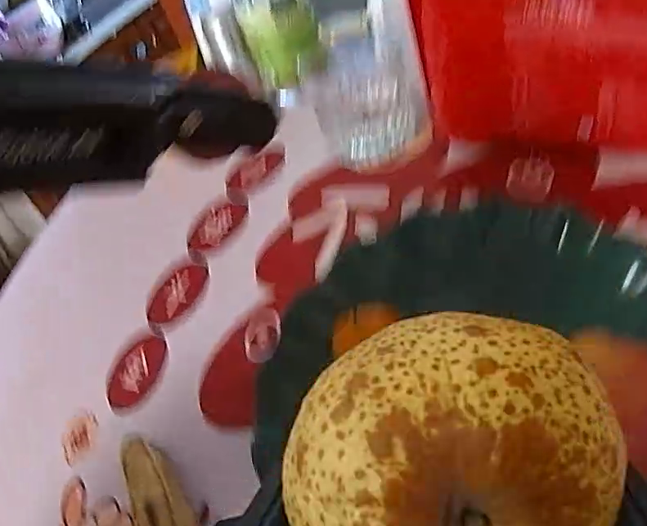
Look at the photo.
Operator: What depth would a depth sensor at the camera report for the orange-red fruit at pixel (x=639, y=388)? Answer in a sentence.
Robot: The camera is separated from the orange-red fruit at pixel (x=639, y=388) by 155 mm.
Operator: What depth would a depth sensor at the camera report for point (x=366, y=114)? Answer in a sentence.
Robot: The camera is separated from point (x=366, y=114) by 380 mm.
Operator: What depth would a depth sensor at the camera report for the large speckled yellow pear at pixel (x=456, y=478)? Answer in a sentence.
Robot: The camera is separated from the large speckled yellow pear at pixel (x=456, y=478) by 73 mm.
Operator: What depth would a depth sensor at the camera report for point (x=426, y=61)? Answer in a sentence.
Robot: The camera is separated from point (x=426, y=61) by 340 mm.
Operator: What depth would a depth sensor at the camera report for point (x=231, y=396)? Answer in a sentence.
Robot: The camera is separated from point (x=231, y=396) by 300 mm.
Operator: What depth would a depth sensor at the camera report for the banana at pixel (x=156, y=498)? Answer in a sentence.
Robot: The camera is separated from the banana at pixel (x=156, y=498) by 239 mm.
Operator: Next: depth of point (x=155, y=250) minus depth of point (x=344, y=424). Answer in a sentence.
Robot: In this image, point (x=155, y=250) is behind point (x=344, y=424) by roughly 345 mm.
